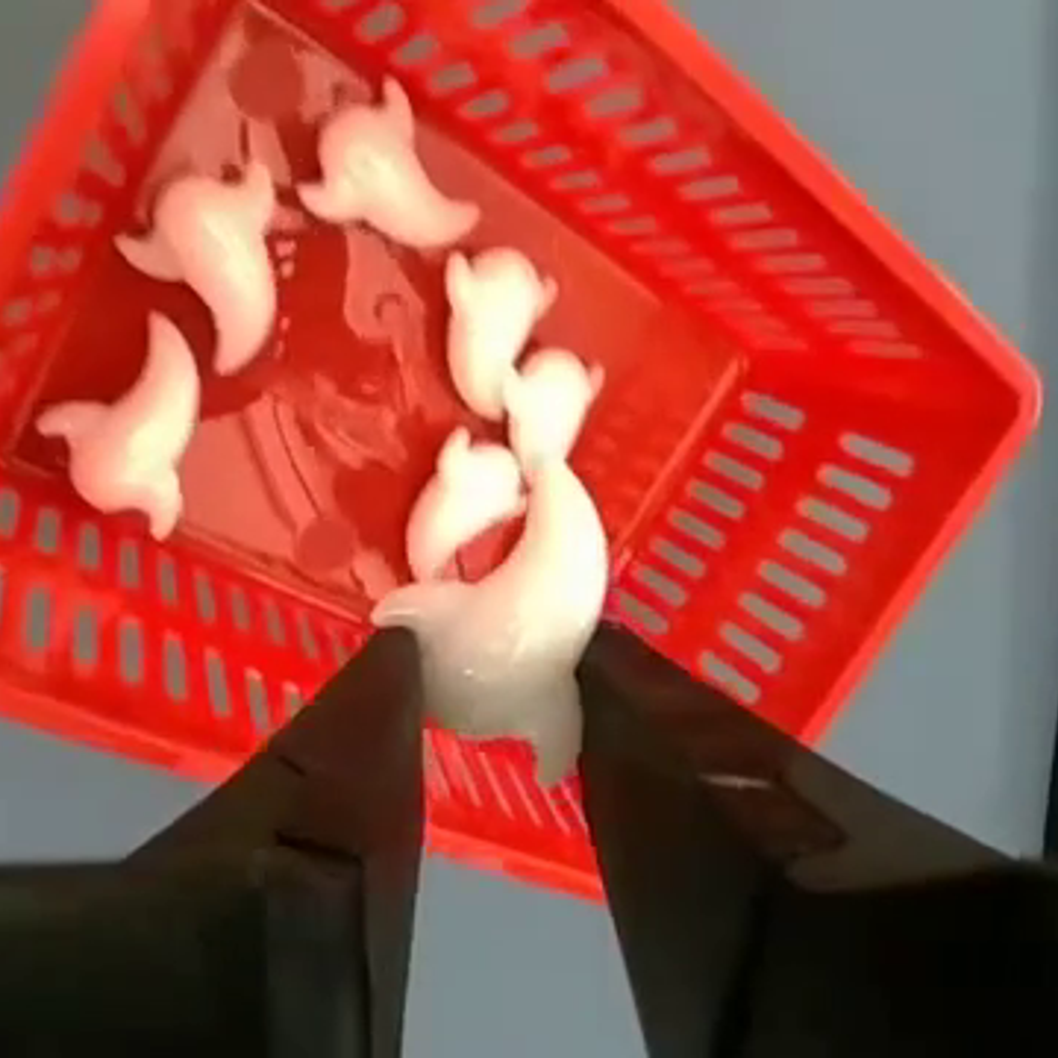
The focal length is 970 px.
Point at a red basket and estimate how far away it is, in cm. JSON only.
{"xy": [809, 424], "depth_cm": 18.6}
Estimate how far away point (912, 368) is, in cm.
16.5
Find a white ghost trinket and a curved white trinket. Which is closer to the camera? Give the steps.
White ghost trinket: at (471, 498), depth ≈ 17.8 cm
Curved white trinket: at (124, 436), depth ≈ 15.2 cm
Comparison: 15.2 < 17.8
Answer: curved white trinket
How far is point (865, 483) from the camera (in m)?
0.17
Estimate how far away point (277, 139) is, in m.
0.15
